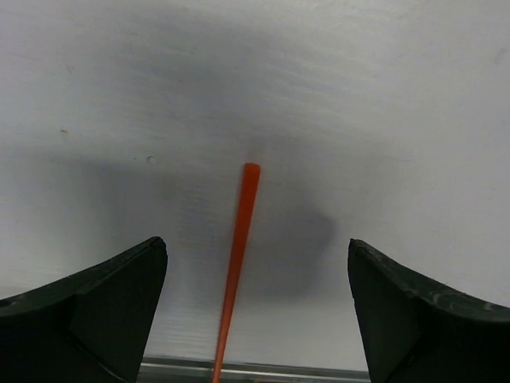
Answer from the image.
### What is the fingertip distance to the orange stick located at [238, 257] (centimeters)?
2.5 centimeters

